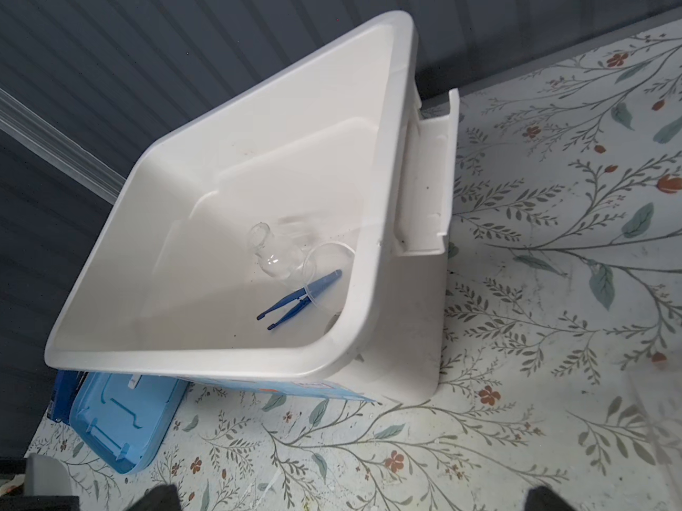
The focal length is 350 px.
Q: Is the blue tweezers at (323, 282) close enough for the gripper's fingertips, given they can travel 50cm at most? Write 1 for yes and 0 for no.
A: 1
Q: In reach or out of reach: with a 62cm straight-line reach from the fingertips, is the white bin at (319, 156) within reach? Write 1 for yes and 0 for no.
A: 1
